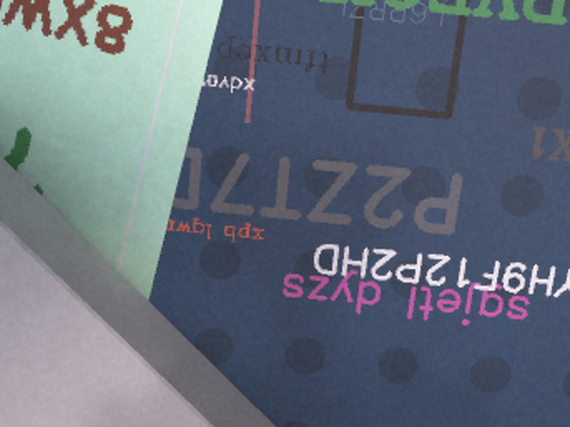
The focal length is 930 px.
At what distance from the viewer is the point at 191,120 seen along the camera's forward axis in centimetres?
23.9

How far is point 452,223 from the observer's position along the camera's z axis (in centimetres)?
24.6

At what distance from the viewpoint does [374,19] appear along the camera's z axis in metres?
0.23

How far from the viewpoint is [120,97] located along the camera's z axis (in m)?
0.24

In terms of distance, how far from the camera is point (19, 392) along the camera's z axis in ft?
0.75

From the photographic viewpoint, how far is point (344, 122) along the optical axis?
239 mm

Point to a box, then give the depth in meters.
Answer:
[7, 369], 0.227 meters

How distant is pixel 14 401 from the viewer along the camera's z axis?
229 millimetres
